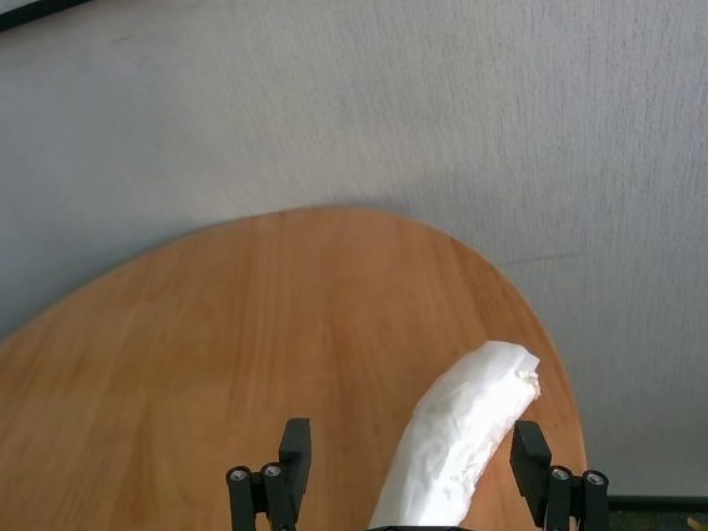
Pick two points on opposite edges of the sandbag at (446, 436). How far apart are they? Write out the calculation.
Real span ≈ 4.7 cm
Opposite edges: (412, 415), (488, 462)
Span in the image = √((488 - 412)² + (462 - 415)²) = 89 px
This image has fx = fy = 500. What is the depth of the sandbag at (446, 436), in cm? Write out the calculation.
Depth = focal length × real span / span in the image = 500 × 4.7 / 89 = 26.4 cm
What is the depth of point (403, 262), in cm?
43.0
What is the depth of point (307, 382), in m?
0.362
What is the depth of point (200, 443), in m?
0.349
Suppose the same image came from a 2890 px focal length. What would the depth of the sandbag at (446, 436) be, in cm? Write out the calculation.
Depth = focal length × real span / span in the image = 2890 × 4.7 / 89 = 152.6 cm
